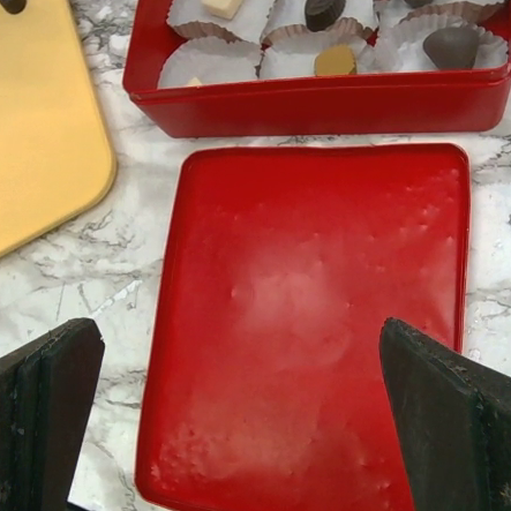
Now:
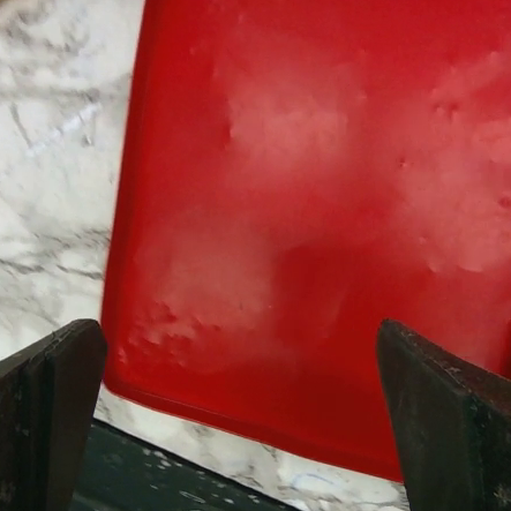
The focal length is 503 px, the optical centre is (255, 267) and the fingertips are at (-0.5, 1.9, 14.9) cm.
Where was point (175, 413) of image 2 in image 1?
out of view
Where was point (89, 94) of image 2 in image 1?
[133, 273]
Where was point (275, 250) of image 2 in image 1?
[266, 375]
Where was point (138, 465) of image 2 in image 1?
out of view
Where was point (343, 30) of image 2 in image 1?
[301, 222]
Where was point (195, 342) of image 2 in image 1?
[211, 452]
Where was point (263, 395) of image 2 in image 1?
[266, 493]
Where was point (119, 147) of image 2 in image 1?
[154, 307]
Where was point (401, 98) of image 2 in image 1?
[345, 262]
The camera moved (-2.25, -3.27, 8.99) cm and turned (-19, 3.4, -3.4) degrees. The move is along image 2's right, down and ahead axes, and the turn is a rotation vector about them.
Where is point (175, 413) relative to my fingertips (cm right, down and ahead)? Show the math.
In image 1: out of view, so can't triangulate
Depth by eye: about 25.9 cm
Right of the camera = (x - centre x) * depth / focal length = (175 - 255) * 25.9 / 503 = -4.1 cm
Down from the camera = (y - centre y) * depth / focal length = (413 - 267) * 25.9 / 503 = 7.5 cm
Offset = (right, down, depth) - fingertips = (-4.1, 7.5, 25.9) - (-0.5, 1.9, 14.9) = (-3.6, 5.6, 11.0) cm
Between the fingers? no
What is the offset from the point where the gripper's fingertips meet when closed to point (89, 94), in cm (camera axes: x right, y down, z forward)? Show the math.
In image 1: (133, 273)
Lens distortion: small
Corrected for the turn = (133, 273) rotated by (19, -3.4, 3.4) degrees = (98, 90)
Shift in x = 98 - 89 = 9 px, too small to triangulate
Depth by eye: about 26.6 cm
Right of the camera = (x - centre x) * depth / focal length = (89 - 255) * 26.6 / 503 = -8.8 cm
Down from the camera = (y - centre y) * depth / focal length = (94 - 267) * 26.6 / 503 = -9.1 cm
Offset = (right, down, depth) - fingertips = (-8.8, -9.1, 26.6) - (-0.5, 1.9, 14.9) = (-8.3, -11.0, 11.7) cm
Between the fingers? no
